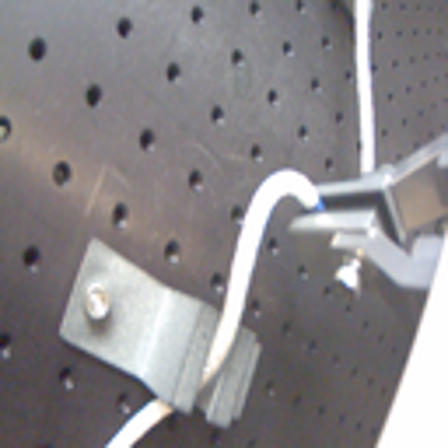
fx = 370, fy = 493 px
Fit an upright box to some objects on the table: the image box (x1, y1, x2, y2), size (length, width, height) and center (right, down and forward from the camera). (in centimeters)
metal bracket: [60, 242, 262, 427], [8.6, 2.9, 2.8], [-1.4, 3.6, 13.3] cm

